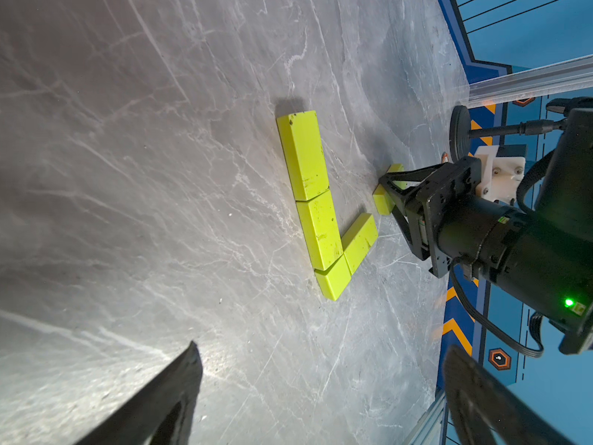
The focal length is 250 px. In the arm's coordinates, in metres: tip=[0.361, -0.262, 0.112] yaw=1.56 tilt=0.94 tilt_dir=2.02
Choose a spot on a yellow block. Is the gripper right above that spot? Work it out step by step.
Yellow block: pixel (299, 132)
Going straight down, the gripper lands at: (208, 296)
Gap right in the picture ≈ 0.065 m
Gap up in the picture ≈ 0.101 m
Picture right, in the arm's axes = (cos(yaw), sin(yaw)) = (cos(1.56), sin(1.56)) = (0.011, 1.000)
Picture up, in the arm's axes = (-sin(yaw), cos(yaw)) = (-1.000, 0.011)
Move = gap right × picture right + gap up × picture up = 0.065 × (0.011, 1.000) + 0.101 × (-1.000, 0.011) = (-0.100, 0.066) m
New position = tip + move = (0.361, -0.262) + (-0.100, 0.066) = (0.261, -0.196) m
Distance to move = √((-0.100)² + 0.066²) = 0.120 m
Lined up (within 0.02 m)? 0.120 ≥ 0.02, so no
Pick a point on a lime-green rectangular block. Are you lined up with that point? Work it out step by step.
Lime-green rectangular block: pixel (361, 235)
Going straight down, the gripper lands at: (208, 296)
Gap right in the picture ≈ 0.153 m
Gap up in the picture ≈ 0.018 m
Picture right, in the arm's axes = (cos(yaw), sin(yaw)) = (cos(1.56), sin(1.56)) = (0.011, 1.000)
Picture up, in the arm's axes = (-sin(yaw), cos(yaw)) = (-1.000, 0.011)
Move = gap right × picture right + gap up × picture up = 0.153 × (0.011, 1.000) + 0.018 × (-1.000, 0.011) = (-0.016, 0.153) m
New position = tip + move = (0.361, -0.262) + (-0.016, 0.153) = (0.345, -0.109) m
Distance to move = √((-0.016)² + 0.153²) = 0.154 m
Lined up (within 0.02 m)? 0.154 ≥ 0.02, so no
